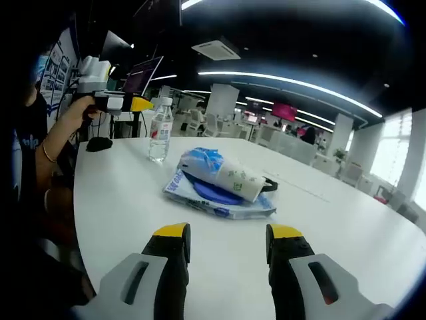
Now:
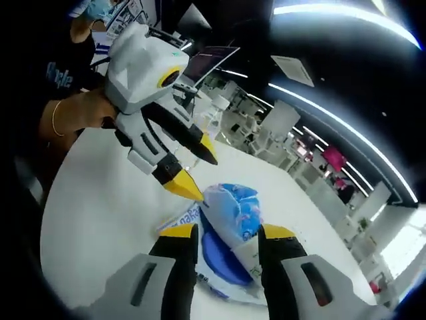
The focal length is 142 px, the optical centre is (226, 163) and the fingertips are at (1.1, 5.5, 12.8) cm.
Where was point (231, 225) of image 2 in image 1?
[208, 169]
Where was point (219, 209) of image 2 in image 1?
[195, 163]
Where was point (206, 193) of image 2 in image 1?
[182, 160]
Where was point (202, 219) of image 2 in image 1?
[187, 176]
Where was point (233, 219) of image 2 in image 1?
[206, 164]
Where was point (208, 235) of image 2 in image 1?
[196, 183]
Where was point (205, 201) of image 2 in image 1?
[183, 164]
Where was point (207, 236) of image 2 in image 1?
[196, 184]
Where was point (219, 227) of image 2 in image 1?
[200, 174]
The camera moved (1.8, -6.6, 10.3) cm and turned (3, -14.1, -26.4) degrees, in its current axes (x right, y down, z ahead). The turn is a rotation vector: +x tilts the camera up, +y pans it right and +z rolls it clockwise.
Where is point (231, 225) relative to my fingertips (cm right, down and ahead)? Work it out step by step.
Match in image 1: (208, 169)
Lens distortion: too large to triangulate
Depth by eye ≈ 18.7 cm
Right of the camera ≈ 0.8 cm
Down from the camera ≈ 8.9 cm
Offset = (right, down, depth) − fingertips = (0.8, 8.9, 18.7) − (1.1, 5.5, 12.8) = (-0.3, 3.4, 5.9) cm
Is that point where the fingertips would close? no
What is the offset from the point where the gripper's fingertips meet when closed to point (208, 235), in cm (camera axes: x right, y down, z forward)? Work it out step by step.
Match in image 1: (196, 183)
Lens distortion: too large to triangulate
Depth by eye ≈ 19.0 cm
Right of the camera ≈ -2.6 cm
Down from the camera ≈ 10.7 cm
Offset = (right, down, depth) − fingertips = (-2.6, 10.7, 19.0) − (1.1, 5.5, 12.8) = (-3.7, 5.2, 6.2) cm
Is that point where the fingertips would close? no
